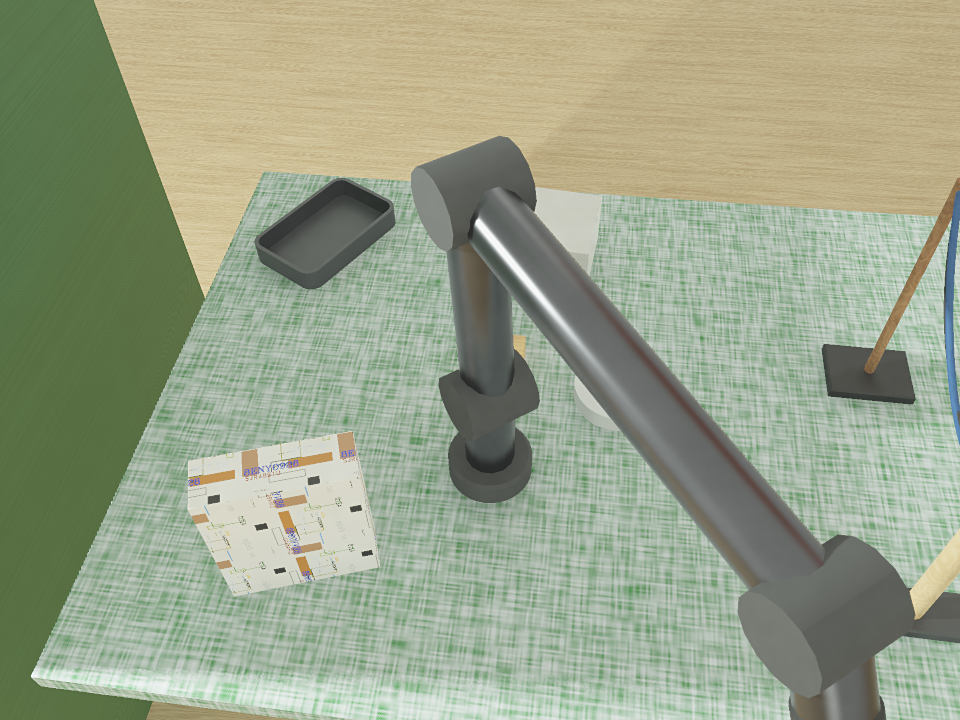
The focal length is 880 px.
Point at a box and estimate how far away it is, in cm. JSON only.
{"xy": [284, 513], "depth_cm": 84.4}
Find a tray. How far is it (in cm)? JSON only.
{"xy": [325, 233], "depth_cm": 131.4}
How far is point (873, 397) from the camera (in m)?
1.089
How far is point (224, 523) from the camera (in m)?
0.836
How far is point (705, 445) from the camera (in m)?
0.607
